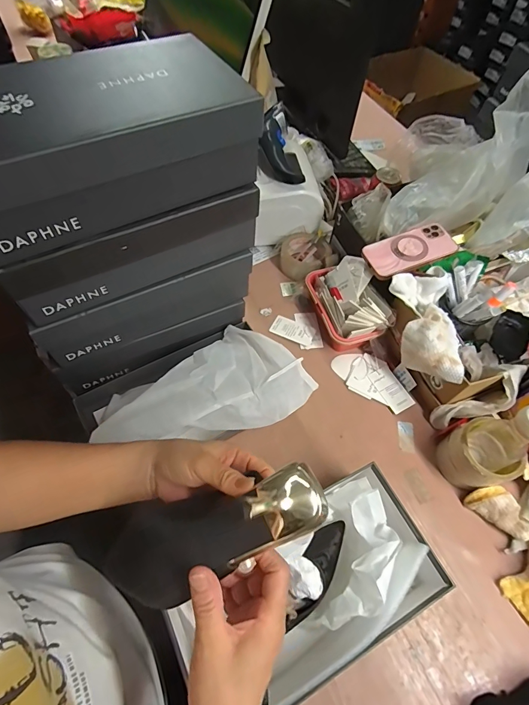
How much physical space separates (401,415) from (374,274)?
238 millimetres

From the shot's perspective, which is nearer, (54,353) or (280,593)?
(280,593)

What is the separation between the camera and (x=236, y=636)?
267 mm

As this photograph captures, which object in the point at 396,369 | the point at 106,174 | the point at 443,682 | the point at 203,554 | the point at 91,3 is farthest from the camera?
the point at 91,3

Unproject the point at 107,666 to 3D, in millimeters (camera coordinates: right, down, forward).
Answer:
(-138, 275, 321)

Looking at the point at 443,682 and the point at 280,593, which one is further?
the point at 443,682

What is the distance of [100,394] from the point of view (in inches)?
22.46

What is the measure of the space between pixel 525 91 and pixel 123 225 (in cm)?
58.1

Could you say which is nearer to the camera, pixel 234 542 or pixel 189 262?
pixel 234 542

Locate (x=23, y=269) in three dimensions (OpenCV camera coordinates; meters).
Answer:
(-0.240, -0.083, 0.365)

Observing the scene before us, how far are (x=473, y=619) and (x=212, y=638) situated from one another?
0.395m

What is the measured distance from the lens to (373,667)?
433mm

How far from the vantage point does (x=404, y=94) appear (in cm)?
202.4

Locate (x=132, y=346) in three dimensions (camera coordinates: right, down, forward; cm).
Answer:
(-19.9, -0.9, 55.2)

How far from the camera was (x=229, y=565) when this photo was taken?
0.282m

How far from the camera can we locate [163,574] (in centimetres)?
28.3

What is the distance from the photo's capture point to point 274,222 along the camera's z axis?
738 mm

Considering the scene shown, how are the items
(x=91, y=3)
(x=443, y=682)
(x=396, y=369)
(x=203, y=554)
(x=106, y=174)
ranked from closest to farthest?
(x=203, y=554) → (x=106, y=174) → (x=443, y=682) → (x=396, y=369) → (x=91, y=3)

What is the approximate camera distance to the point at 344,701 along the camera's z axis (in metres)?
0.419

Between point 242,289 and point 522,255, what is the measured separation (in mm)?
492

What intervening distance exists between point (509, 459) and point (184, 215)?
51.0cm

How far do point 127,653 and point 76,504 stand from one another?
0.163 metres

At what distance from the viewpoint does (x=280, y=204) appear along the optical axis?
704 millimetres
